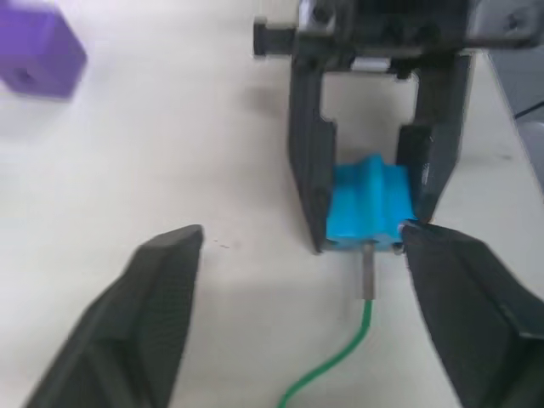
Were this image turned on its side clockwise, would the blue block @ (371, 206) be shown above or below the purple block @ (42, 55)?
a. above
b. below

b

If you subtract the horizontal image position of the purple block @ (42, 55) from that of the blue block @ (371, 206), measured from the left edge, is the result positive?
a. no
b. yes

b

